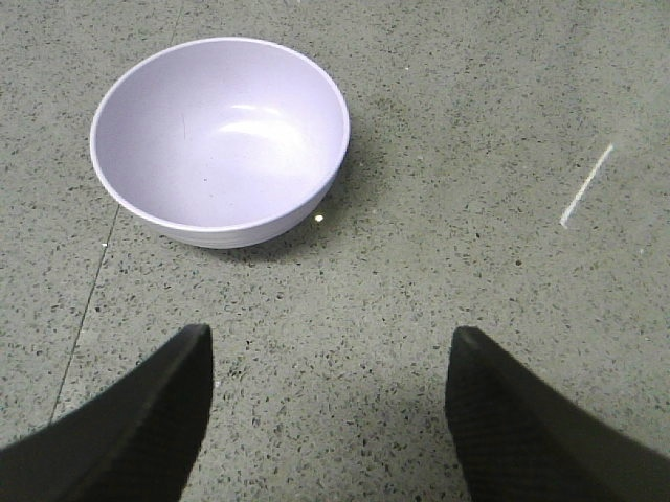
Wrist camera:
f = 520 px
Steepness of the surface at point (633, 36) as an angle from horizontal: 0°
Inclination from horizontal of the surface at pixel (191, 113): 51°
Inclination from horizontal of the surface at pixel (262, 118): 39°
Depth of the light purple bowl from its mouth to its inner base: 5 cm
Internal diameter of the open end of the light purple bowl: 13 cm
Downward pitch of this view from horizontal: 61°
